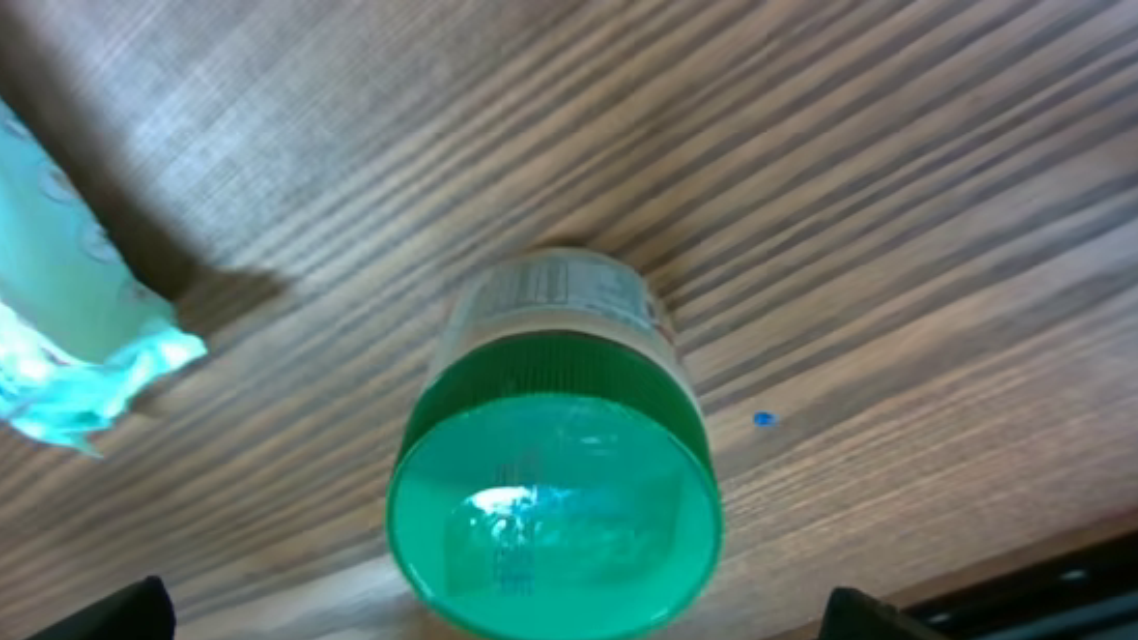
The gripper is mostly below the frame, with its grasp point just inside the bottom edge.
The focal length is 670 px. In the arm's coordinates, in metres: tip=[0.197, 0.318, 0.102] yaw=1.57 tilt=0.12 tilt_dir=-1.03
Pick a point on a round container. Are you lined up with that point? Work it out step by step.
Round container: pixel (554, 508)
Spot straight below the gripper: (514, 477)
Error right in the picture ≈ 0.008 m
Error up in the picture ≈ -0.006 m
Picture right, in the arm's axes = (cos(yaw), sin(yaw)) = (cos(1.57), sin(1.57)) = (0.001, 1.000)
Picture up, in the arm's axes = (-sin(yaw), cos(yaw)) = (-1.000, 0.001)
Move = error right · picture right + error up · picture up = 0.008 · (0.001, 1.000) + (-0.006) · (-1.000, 0.001) = (0.006, 0.008) m
Target = tip + move = (0.197, 0.318) + (0.006, 0.008) = (0.203, 0.326) m
Distance to move = √(0.006² + 0.008²) = 0.010 m
Lined up (within 0.02 m)? 0.010 < 0.02, so yes
